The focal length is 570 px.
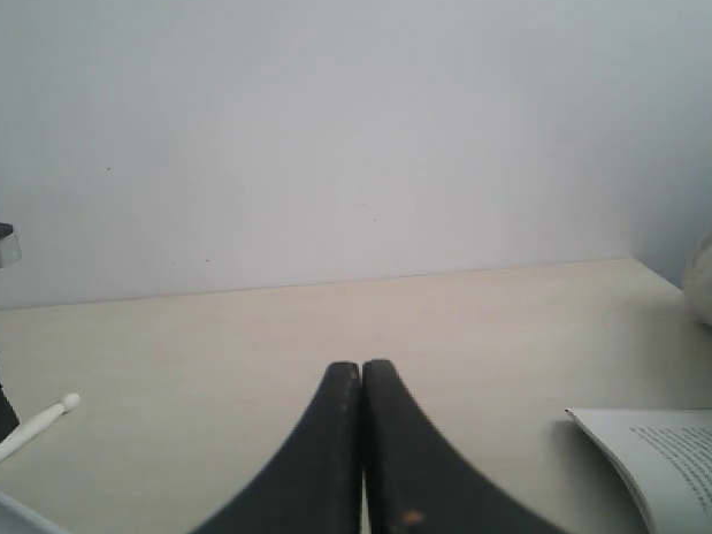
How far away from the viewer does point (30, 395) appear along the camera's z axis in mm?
526

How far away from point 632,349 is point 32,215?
66.2cm

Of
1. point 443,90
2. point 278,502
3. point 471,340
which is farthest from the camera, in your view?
point 443,90

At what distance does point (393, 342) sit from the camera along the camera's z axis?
58.0cm

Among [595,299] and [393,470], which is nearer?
[393,470]

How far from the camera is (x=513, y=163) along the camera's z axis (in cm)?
67.7

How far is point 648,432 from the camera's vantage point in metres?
0.424

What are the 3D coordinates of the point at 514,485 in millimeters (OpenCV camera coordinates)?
(108, 148, 397)

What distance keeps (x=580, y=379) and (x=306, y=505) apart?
487 millimetres

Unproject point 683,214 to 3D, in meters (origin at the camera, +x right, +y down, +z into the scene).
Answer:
(0.413, -0.066, 0.723)

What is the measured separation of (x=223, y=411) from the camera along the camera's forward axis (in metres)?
0.489

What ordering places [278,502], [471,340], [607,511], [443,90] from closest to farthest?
1. [278,502]
2. [607,511]
3. [471,340]
4. [443,90]

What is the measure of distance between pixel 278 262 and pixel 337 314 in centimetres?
11.7

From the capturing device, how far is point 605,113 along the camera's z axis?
660 mm

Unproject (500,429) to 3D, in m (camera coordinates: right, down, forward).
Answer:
(0.113, 0.127, 0.450)

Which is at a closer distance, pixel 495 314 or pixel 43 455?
pixel 43 455

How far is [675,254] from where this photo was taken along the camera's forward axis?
2.451ft

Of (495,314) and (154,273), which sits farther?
(154,273)

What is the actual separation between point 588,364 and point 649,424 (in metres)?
0.097

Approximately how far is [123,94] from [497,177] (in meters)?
0.436

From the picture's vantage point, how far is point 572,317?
0.613 meters

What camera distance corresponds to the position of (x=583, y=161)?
0.683m

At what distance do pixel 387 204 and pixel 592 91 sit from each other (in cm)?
26.7
